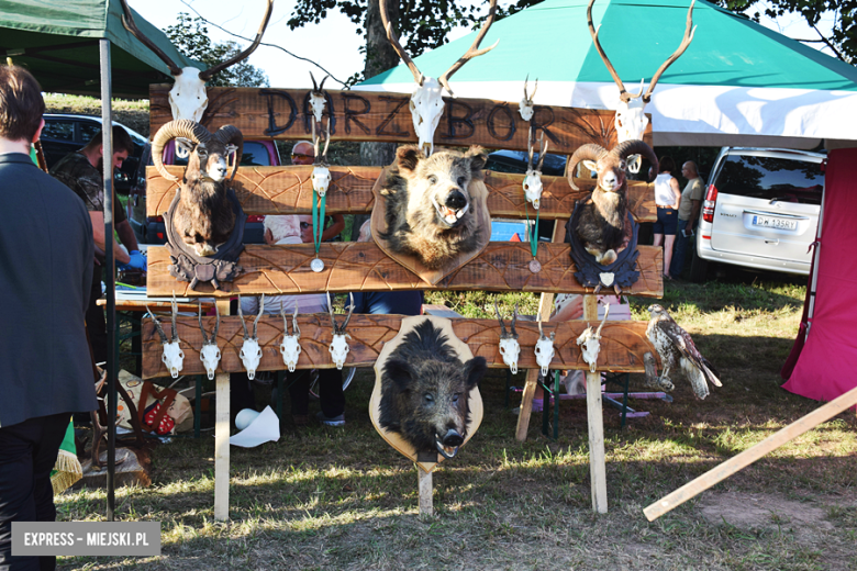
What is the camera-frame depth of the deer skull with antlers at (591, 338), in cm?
340.0
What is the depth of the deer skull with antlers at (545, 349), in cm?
337.7
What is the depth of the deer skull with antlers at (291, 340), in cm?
320.7
